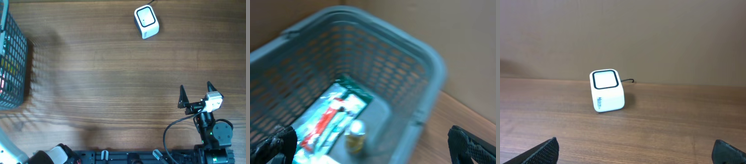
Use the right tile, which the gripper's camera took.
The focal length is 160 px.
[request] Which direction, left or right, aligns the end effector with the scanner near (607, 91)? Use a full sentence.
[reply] To center on the scanner near (607, 91), the arm must translate left.
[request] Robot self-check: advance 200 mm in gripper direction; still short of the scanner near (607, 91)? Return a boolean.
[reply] True
